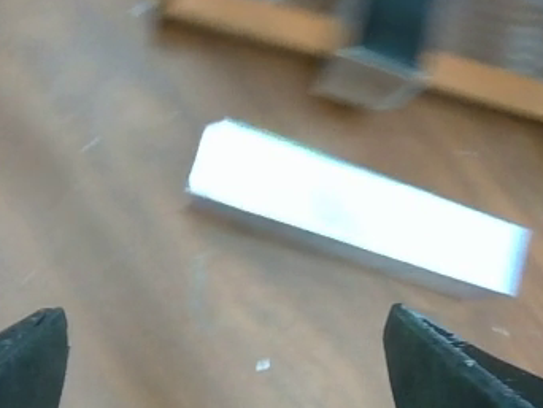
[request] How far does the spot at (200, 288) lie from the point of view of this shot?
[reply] It's 33.1 centimeters away.
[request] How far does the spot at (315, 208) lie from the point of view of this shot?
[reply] Close to 30.9 centimeters.
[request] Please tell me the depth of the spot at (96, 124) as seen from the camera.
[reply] It's 34.1 centimeters away.
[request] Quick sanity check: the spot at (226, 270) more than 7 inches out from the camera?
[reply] Yep
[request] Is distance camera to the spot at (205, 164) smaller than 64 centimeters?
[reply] Yep
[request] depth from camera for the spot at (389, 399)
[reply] Around 33.7 centimeters.
